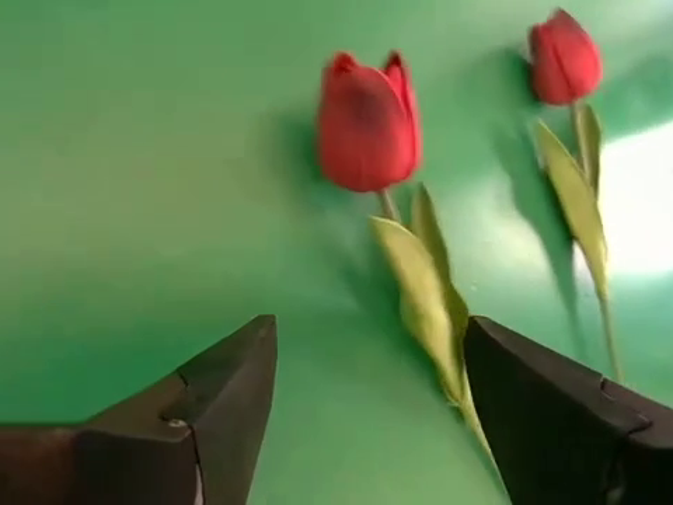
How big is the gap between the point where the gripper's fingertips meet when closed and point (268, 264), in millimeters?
59

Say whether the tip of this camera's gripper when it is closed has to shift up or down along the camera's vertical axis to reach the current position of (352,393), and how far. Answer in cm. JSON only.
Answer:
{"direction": "down", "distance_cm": 3.3}

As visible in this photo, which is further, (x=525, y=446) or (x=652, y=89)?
(x=652, y=89)

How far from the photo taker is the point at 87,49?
0.13 meters

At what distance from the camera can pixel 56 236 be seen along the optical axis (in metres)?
0.12

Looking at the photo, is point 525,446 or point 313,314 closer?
point 525,446

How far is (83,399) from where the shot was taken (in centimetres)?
12.4

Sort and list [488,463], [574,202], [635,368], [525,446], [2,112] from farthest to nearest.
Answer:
[635,368]
[574,202]
[488,463]
[2,112]
[525,446]

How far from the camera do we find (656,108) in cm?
34.1

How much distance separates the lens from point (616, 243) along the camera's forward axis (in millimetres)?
292

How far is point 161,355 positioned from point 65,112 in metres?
0.08

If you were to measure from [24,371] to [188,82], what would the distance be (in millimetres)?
100

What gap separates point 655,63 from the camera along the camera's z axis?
0.35 metres

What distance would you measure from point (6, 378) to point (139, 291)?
0.04 m

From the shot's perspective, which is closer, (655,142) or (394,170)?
(394,170)

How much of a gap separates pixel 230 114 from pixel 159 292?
0.215 feet

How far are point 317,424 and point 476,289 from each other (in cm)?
10.0

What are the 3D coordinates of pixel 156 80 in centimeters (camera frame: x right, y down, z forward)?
(-5.8, -5.5, 14.3)

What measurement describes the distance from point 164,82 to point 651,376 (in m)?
0.33

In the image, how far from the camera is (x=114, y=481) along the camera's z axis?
4.2 cm

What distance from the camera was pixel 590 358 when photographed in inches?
10.39

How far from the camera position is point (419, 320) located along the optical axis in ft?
0.58

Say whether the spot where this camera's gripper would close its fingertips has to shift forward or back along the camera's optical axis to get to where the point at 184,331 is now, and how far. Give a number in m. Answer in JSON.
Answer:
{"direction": "forward", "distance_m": 0.031}

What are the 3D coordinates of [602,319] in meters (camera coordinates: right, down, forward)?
(0.157, 0.040, 0.274)

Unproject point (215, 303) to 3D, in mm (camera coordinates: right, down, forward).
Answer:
(-40, 17, 147)

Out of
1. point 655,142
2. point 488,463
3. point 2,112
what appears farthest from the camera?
point 655,142

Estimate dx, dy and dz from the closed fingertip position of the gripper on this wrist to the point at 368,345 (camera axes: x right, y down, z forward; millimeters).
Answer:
(7, 16, 69)
